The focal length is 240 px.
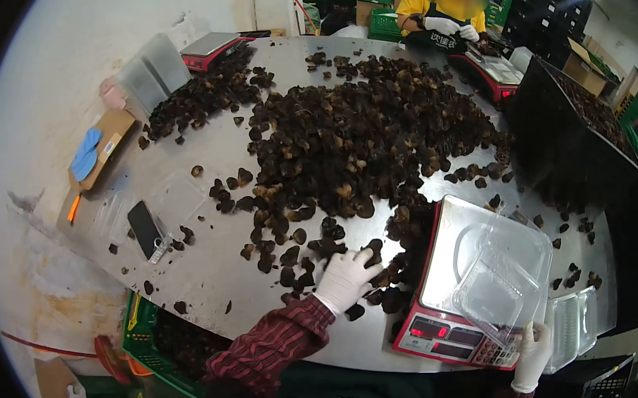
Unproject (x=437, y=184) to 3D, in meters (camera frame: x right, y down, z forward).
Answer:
(0.306, -0.038, 0.561)

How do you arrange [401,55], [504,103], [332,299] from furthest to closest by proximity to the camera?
[401,55], [504,103], [332,299]

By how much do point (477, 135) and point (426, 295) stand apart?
564 millimetres

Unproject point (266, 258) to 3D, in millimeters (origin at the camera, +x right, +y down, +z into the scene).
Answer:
(-111, 124, 481)

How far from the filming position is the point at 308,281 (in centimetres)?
45.6

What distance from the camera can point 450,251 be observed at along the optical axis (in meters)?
0.365

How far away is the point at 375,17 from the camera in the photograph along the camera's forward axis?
188.4 cm

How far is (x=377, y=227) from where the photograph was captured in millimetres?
514

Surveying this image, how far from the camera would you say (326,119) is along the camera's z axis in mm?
605

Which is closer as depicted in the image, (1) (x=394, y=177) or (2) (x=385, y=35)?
(1) (x=394, y=177)

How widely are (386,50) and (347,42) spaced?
18.9cm

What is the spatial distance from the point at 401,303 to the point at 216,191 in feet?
1.667

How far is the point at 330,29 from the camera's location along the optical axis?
246.1 centimetres

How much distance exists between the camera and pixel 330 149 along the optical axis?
1.810ft

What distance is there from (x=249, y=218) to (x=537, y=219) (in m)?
0.781

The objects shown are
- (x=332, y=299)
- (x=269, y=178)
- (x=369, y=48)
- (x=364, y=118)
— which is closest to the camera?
(x=332, y=299)

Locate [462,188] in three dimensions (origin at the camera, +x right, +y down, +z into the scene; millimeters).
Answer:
(381, -31, 551)

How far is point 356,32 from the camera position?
211.2 cm

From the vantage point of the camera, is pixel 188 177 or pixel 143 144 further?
pixel 143 144

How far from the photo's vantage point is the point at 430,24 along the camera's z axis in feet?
2.441

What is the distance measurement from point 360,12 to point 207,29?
171.9 cm

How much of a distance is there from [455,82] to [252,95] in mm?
796

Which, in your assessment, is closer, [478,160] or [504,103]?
[478,160]
